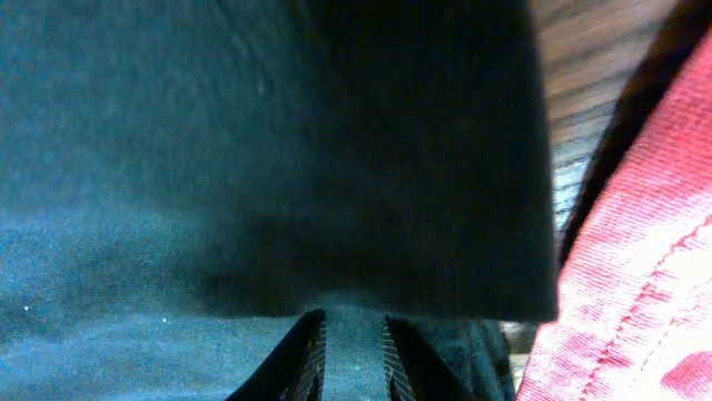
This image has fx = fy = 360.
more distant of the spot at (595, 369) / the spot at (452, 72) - The spot at (595, 369)
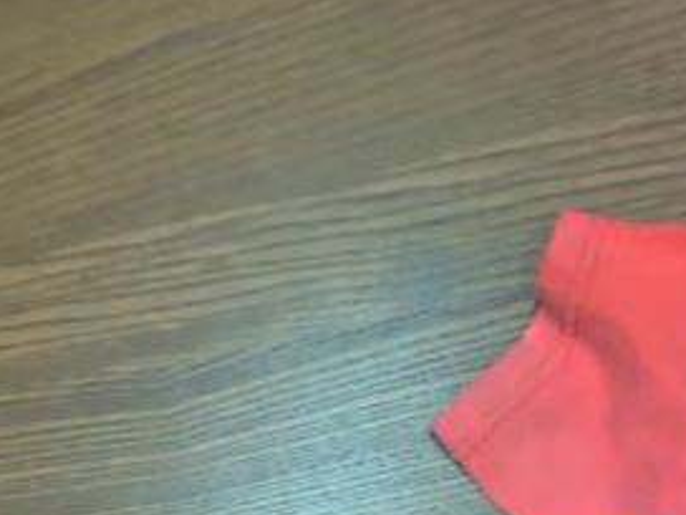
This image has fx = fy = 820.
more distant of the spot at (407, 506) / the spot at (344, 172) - The spot at (344, 172)
